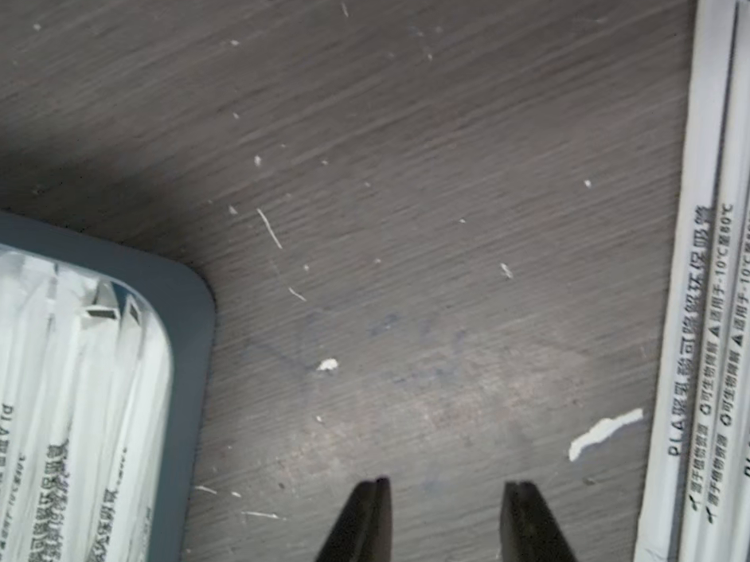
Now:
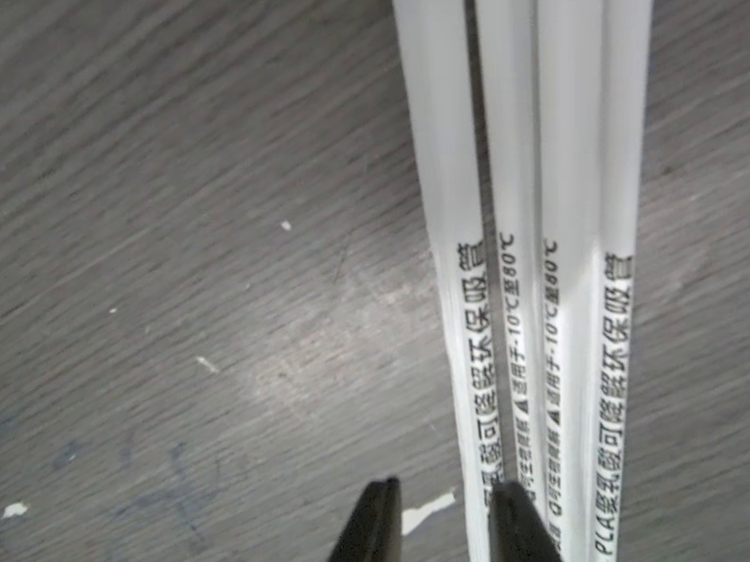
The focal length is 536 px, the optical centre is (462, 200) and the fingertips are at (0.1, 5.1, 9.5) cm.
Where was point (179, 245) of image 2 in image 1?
[519, 184]
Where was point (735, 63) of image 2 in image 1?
out of view
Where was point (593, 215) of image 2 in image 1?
out of view
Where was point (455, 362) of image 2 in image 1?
[675, 290]
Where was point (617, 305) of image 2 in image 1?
out of view
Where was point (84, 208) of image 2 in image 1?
[472, 152]
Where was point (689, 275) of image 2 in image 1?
out of view
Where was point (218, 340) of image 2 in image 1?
[519, 253]
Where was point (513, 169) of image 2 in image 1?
[736, 166]
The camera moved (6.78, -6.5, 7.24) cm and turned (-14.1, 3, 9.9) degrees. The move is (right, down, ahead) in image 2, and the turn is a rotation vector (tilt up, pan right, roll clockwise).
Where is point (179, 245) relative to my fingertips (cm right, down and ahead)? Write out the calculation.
In image 1: (519, 184)
Lens distortion: small
Corrected for the turn = (519, 184) rotated by (14.1, -3, -9.9) degrees = (477, 42)
Parallax in x = 477 - 179 = 298 px
Pixels from centre = 477 - 462 = 15 px
Depth = (focal length * move right - pixels from centre * move ahead) / parallax = (536 * 6.78 - 15 * 7.24) / 298 = (3634.08 - 108.6) / 298 = 3525.48 / 298 = 11.8 cm
Right of the camera = (x - centre x) * depth / focal length = (179 - 462) * 11.8 / 536 = -6.2 cm
Down from the camera = (y - centre y) * depth / focal length = (245 - 200) * 11.8 / 536 = 1.0 cm
Offset = (right, down, depth) - fingertips = (-6.2, 1.0, 11.8) - (0.1, 5.1, 9.5) = (-6.3, -4.1, 2.3) cm
Between the fingers? no
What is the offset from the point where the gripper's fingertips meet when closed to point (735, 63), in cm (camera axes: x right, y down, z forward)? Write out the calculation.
In image 1: out of view, so can't triangulate
Depth ~ 10.1 cm
Right of the camera ~ 5.2 cm
Down from the camera ~ -2.4 cm
Offset = (right, down, depth) - fingertips = (5.2, -2.4, 10.1) - (0.1, 5.1, 9.5) = (5.1, -7.5, 0.6) cm
Between the fingers? no
